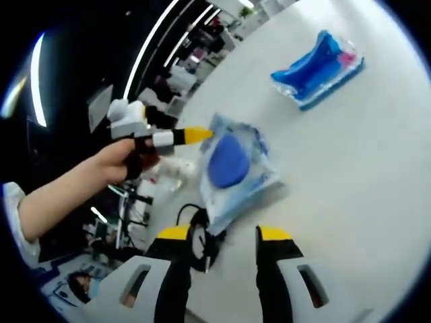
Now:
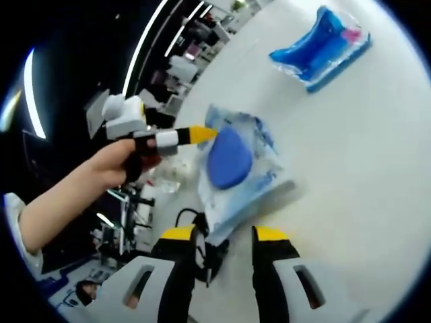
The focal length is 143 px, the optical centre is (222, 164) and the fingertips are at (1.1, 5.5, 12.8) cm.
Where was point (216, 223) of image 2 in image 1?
[216, 216]
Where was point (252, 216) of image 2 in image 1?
[247, 210]
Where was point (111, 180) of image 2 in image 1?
[113, 175]
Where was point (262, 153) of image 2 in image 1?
[258, 159]
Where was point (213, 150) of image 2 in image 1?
[214, 154]
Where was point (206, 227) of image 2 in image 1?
[207, 220]
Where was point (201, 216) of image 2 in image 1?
[202, 211]
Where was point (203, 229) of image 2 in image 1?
[203, 223]
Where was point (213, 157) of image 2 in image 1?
[215, 160]
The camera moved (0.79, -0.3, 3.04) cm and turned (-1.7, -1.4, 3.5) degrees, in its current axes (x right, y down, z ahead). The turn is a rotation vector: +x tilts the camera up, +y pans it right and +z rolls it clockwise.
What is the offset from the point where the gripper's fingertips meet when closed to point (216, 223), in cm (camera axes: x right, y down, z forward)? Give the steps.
Same point in image 1: (216, 216)
Lens distortion: small
Without the rotation = (216, 216) rotated by (1.7, 1.4, -3.5) degrees = (223, 211)
Parallax in y = 211 - 223 = -12 px
Pixels from centre = 211 - 164 = 47 px
Depth = (focal length * move down - pixels from centre * move ahead) / parallax = (143 * (-0.3) - 47 * 3.04) / (-12) = (-42.9 - 142.88) / (-12) = -185.78 / (-12) = 15.5 cm
Right of the camera ~ -0.7 cm
Down from the camera ~ 6.8 cm
Offset = (right, down, depth) - fingertips = (-0.7, 6.8, 15.5) - (1.1, 5.5, 12.8) = (-1.8, 1.3, 2.7) cm
Is that point where the fingertips would close? no
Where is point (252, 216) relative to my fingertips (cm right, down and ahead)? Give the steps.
Same point in image 1: (247, 210)
Lens distortion: small
Without the rotation = (247, 210) rotated by (1.7, 1.4, -3.5) degrees = (253, 204)
Parallax in y = 204 - 216 = -12 px
Pixels from centre = 204 - 164 = 40 px
Depth = (focal length * move down - pixels from centre * move ahead) / parallax = (143 * (-0.3) - 40 * 3.04) / (-12) = (-42.9 - 121.6) / (-12) = -164.5 / (-12) = 13.7 cm
Right of the camera ~ 3.1 cm
Down from the camera ~ 5.4 cm
Offset = (right, down, depth) - fingertips = (3.1, 5.4, 13.7) - (1.1, 5.5, 12.8) = (2.0, -0.1, 0.9) cm
Is that point where the fingertips would close? maybe
